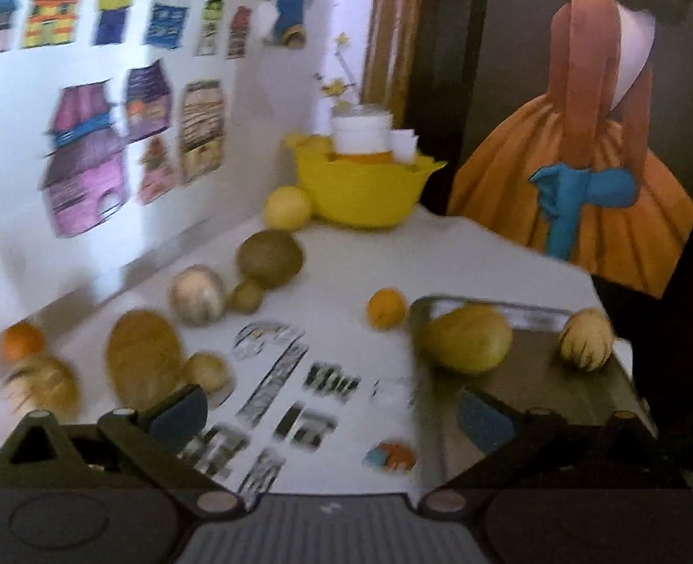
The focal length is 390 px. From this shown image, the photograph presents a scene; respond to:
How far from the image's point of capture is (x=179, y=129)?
0.319 m

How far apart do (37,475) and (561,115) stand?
35.24 inches

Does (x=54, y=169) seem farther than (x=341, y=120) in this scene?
No

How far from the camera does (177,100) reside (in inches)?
12.03

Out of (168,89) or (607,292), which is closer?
(168,89)

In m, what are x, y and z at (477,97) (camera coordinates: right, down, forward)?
(0.277, -0.388, 0.722)

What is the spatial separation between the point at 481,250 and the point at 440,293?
169mm

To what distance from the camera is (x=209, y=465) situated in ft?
0.635

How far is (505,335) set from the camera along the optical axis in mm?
282

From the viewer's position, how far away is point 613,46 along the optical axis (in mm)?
559

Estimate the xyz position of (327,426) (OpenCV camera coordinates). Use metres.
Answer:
(-0.012, 0.092, 0.236)

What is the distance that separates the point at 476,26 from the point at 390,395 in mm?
764

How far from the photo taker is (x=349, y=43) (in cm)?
55.3

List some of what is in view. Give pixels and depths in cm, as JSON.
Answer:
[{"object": "yellow bowl", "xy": [365, 192], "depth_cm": 47.6}, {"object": "small orange", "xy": [386, 308], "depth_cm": 32.9}, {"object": "yellow oval fruit", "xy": [467, 340], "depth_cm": 27.6}, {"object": "metal tray", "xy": [538, 382], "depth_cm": 29.7}, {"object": "pale striped round fruit", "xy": [587, 338], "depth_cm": 29.2}, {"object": "yellow round fruit", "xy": [287, 207], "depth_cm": 47.1}]

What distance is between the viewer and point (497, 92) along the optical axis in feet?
2.309

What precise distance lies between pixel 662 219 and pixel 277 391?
0.908m

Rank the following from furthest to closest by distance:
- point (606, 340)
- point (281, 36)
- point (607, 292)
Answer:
point (607, 292), point (281, 36), point (606, 340)

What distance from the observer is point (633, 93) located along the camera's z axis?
0.586m
